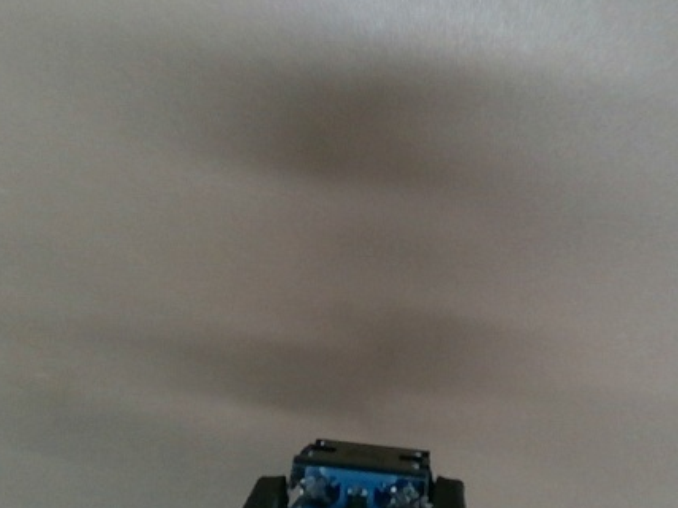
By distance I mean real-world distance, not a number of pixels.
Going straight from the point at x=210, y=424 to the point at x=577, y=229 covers 0.165 m.
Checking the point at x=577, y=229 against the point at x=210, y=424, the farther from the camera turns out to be the point at x=210, y=424.
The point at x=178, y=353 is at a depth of 0.248 m.
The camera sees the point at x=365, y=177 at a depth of 0.217 m.
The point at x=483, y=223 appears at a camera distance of 0.216 m.
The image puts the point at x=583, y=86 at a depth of 0.198 m.
